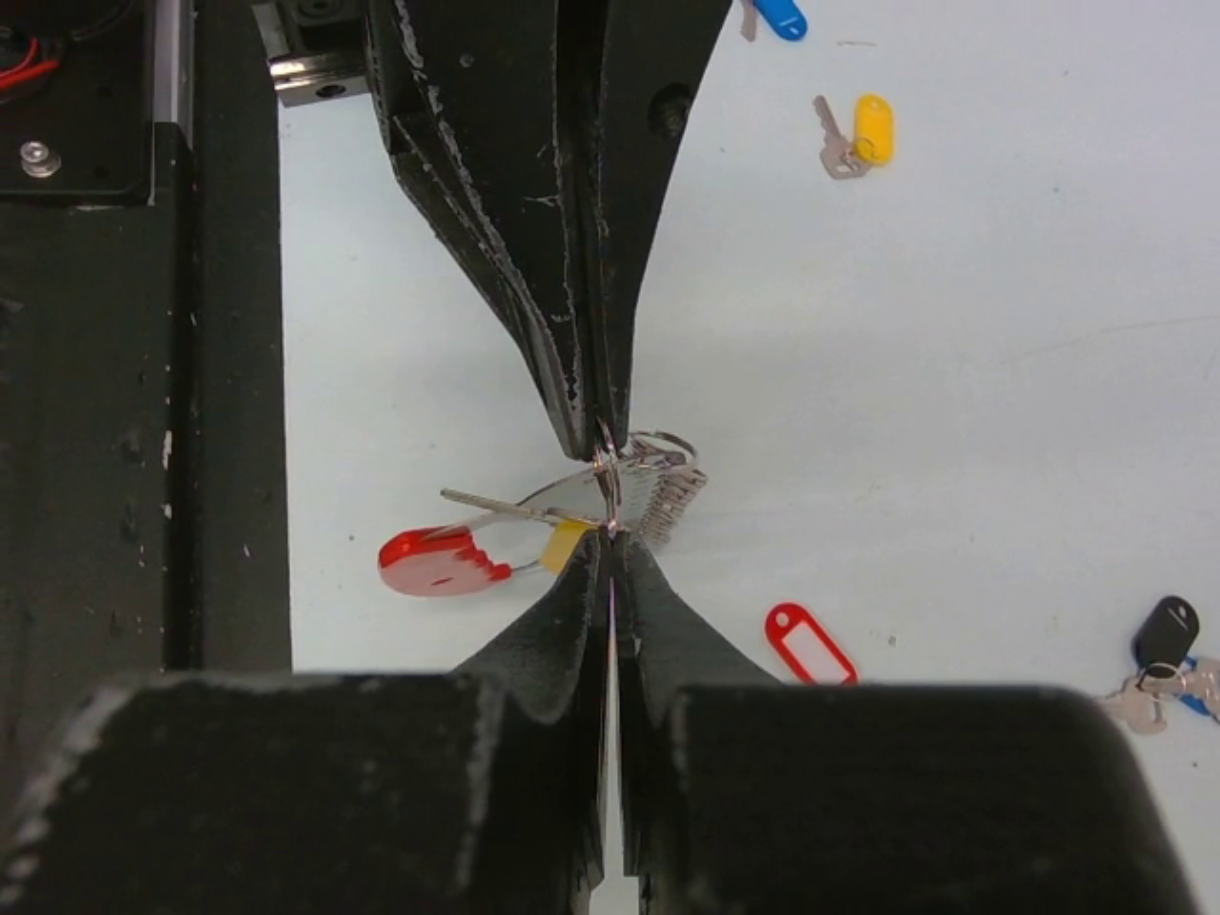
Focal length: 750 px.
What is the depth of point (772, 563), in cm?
32.9
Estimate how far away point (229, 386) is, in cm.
30.7
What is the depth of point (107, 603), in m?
0.268
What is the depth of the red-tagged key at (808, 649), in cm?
33.0
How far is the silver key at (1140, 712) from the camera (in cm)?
34.2
